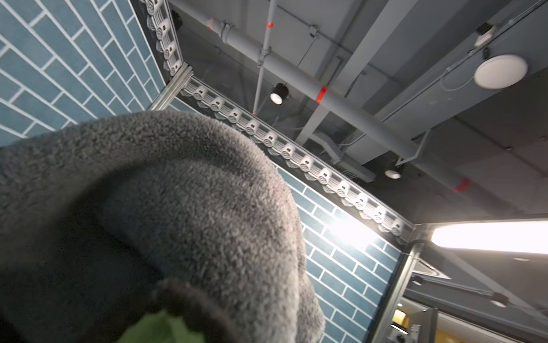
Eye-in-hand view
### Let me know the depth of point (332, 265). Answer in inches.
31.3

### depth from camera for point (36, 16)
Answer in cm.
33.7

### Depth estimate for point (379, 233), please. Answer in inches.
33.8

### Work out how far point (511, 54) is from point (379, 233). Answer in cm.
154.0

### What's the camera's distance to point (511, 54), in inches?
60.6

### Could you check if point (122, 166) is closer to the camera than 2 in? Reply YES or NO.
NO

